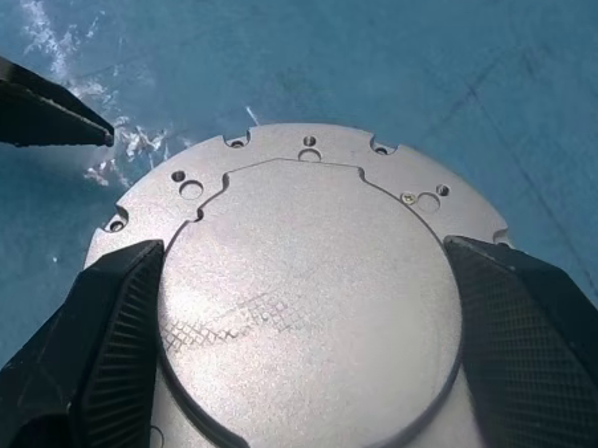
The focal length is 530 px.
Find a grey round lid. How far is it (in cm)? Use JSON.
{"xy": [310, 300], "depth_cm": 9.6}
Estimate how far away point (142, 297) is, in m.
0.090
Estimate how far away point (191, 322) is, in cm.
9.5
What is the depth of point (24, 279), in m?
0.148
